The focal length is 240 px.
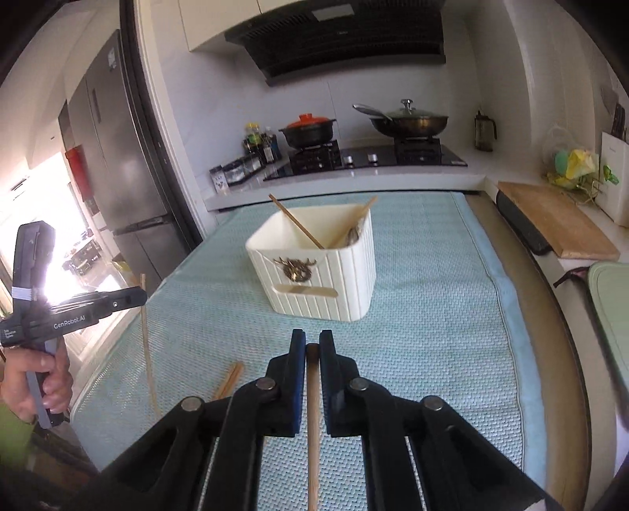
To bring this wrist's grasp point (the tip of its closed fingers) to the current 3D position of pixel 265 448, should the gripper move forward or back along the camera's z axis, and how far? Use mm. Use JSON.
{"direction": "forward", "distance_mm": 82}

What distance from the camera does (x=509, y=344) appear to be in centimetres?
22.7

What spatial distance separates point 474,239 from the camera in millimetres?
413

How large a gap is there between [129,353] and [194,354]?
185 mm

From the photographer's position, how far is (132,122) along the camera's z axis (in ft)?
2.144

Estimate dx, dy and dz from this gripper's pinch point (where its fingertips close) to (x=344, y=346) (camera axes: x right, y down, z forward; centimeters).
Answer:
(4.3, 6.1, 17.4)

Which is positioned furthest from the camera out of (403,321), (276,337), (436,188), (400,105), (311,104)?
(311,104)

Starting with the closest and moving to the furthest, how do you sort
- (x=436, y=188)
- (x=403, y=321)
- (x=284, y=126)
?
1. (x=403, y=321)
2. (x=436, y=188)
3. (x=284, y=126)

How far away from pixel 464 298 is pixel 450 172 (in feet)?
1.543

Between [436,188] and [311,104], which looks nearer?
[436,188]

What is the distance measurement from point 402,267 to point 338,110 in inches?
39.65

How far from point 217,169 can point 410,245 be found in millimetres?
794

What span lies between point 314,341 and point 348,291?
3.31 inches

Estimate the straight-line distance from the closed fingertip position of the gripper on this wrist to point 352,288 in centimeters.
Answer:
17.5

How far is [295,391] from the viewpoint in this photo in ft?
0.238

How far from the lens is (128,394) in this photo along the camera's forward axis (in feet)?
0.938

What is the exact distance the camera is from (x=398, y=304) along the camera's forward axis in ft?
1.114

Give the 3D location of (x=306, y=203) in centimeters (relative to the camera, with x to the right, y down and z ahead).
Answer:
(-1.5, -20.8, 71.8)

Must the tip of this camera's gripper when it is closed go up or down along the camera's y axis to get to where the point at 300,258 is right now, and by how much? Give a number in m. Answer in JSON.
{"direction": "up", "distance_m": 0.053}

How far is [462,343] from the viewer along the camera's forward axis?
25.8 centimetres

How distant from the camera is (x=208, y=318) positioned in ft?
1.334

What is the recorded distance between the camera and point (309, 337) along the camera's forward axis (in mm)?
329

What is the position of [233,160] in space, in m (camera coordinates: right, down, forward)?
(-0.377, -0.540, 1.045)

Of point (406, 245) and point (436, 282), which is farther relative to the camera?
point (406, 245)

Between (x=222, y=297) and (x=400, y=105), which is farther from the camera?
(x=400, y=105)

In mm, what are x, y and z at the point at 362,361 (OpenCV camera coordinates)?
(64, 110, 279)

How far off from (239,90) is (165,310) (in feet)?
3.972
